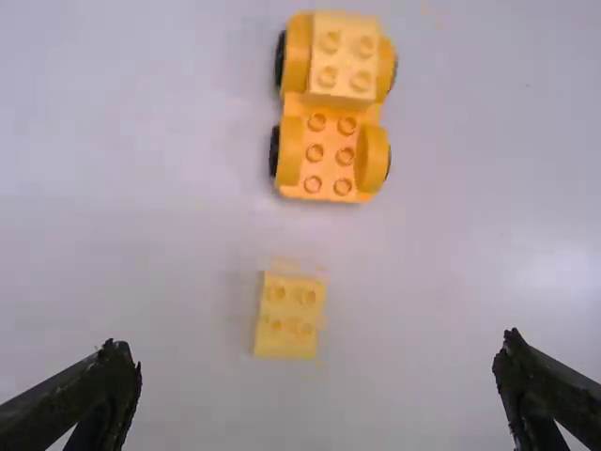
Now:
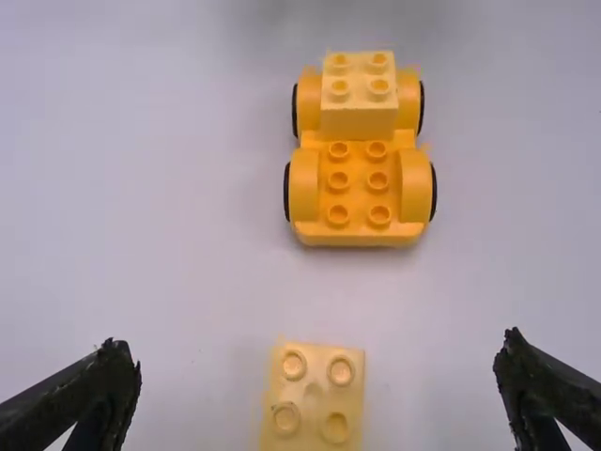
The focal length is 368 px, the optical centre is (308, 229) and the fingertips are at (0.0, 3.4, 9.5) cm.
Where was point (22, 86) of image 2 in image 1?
out of view
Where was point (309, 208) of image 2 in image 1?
[292, 174]
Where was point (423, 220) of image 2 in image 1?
[377, 190]
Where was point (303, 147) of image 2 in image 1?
[289, 112]
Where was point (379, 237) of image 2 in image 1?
[342, 201]
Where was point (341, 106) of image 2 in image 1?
[328, 91]
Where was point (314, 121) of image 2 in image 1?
[299, 83]
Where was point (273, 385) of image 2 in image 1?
[266, 307]
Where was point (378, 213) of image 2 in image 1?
[344, 184]
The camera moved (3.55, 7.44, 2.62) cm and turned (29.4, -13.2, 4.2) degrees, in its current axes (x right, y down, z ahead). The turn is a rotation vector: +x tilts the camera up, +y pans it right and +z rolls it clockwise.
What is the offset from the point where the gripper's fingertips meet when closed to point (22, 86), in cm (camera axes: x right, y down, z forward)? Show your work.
Match in image 1: out of view, so can't triangulate
Estimated depth ~ 22.8 cm
Right of the camera ~ -18.0 cm
Down from the camera ~ -8.9 cm
Offset = (right, down, depth) - fingertips = (-18.0, -8.9, 22.8) - (0.0, 3.4, 9.5) = (-18.0, -12.3, 13.3) cm
Is that point where the fingertips would close? no
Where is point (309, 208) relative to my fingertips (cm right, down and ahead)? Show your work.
Match in image 1: (292, 174)
Lens distortion: small
With the camera's turn undone = (292, 174) rotated by (-29.4, 13.2, -4.2) degrees = (384, 369)
Shift in y = 369 - 208 = 161 px
Pixels from centre = 369 - 229 = 140 px
Depth = (focal length * move down - pixels from centre * move ahead) / shift = (368 * 7.44 - 140 * 2.62) / 161 = (2737.92 - 366.8) / 161 = 2371.12 / 161 = 14.7 cm
Right of the camera = (x - centre x) * depth / focal length = (309 - 308) * 14.7 / 368 = 0.0 cm
Down from the camera = (y - centre y) * depth / focal length = (208 - 229) * 14.7 / 368 = -0.8 cm
Offset = (right, down, depth) - fingertips = (0.0, -0.8, 14.7) - (0.0, 3.4, 9.5) = (0.0, -4.2, 5.2) cm
Is that point where the fingertips would close? no
